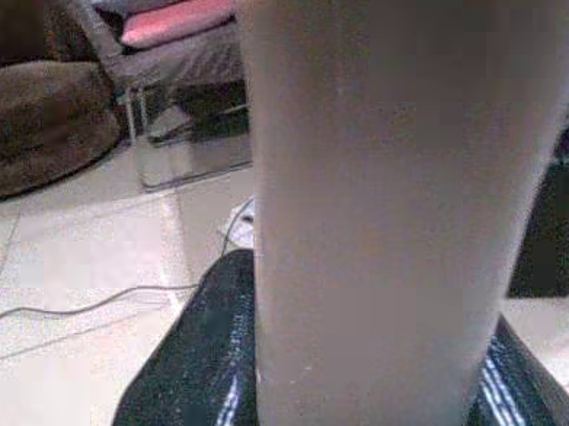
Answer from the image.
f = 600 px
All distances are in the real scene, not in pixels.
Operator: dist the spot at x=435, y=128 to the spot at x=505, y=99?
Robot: 0.006 m
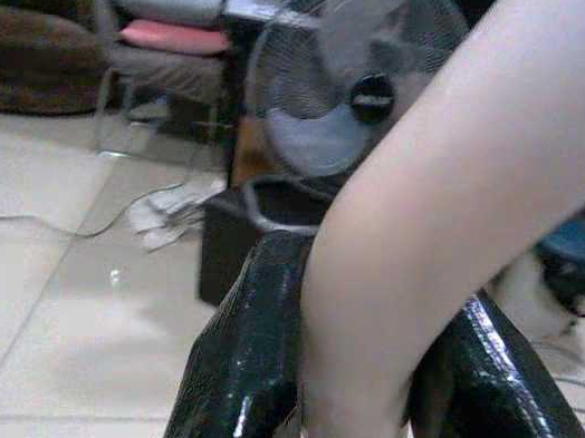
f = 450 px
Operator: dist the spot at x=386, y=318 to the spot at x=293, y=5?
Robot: 0.782 m
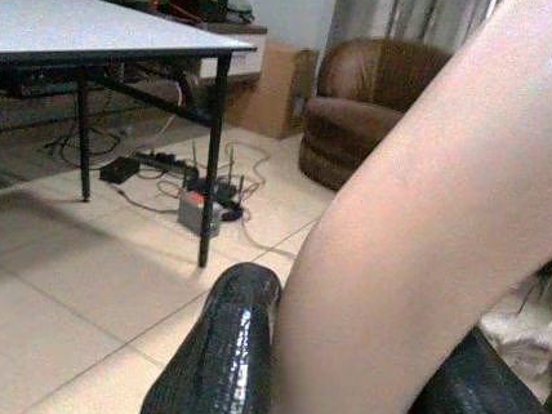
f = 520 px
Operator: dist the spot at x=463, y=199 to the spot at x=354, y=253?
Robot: 0.014 m
